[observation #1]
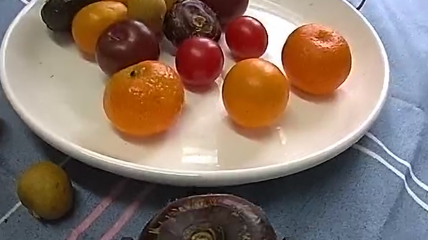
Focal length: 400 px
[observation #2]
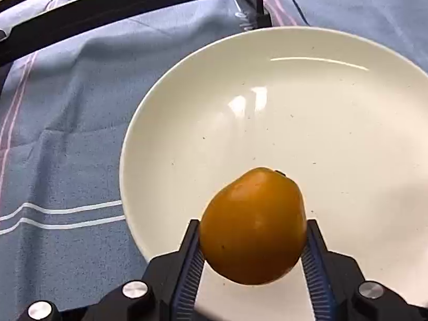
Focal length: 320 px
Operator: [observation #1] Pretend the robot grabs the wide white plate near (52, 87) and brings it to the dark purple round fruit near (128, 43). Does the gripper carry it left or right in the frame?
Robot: right
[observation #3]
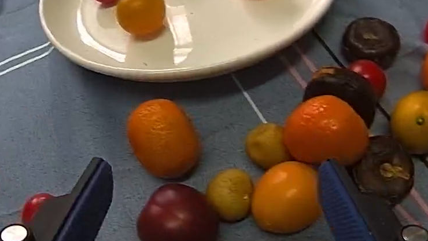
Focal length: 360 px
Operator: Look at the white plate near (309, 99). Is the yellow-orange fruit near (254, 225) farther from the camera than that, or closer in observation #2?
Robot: closer
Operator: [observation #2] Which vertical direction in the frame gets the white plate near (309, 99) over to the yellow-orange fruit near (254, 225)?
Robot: down
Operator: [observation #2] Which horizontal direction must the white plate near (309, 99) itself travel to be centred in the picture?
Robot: left
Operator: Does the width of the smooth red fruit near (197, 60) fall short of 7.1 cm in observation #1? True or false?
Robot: True.
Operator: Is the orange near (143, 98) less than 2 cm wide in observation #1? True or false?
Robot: False.
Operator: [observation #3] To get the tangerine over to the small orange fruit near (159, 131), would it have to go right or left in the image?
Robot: left
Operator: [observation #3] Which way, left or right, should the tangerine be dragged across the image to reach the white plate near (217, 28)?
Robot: left
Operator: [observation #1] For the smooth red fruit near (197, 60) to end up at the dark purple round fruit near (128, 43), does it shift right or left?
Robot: left
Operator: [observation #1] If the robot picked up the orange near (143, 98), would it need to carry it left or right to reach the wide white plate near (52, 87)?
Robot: left
